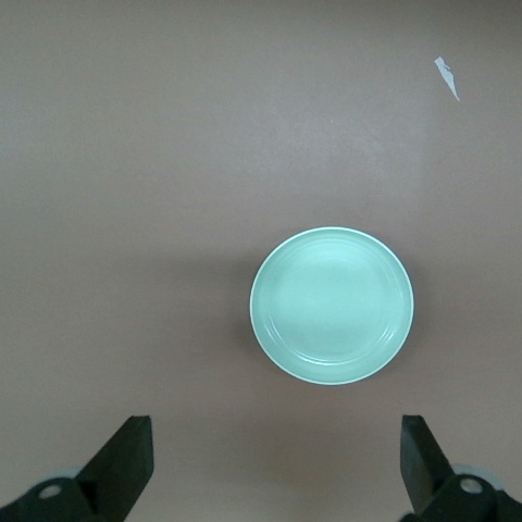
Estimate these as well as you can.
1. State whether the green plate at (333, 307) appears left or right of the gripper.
I'd say right.
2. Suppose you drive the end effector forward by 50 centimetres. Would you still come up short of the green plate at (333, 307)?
No
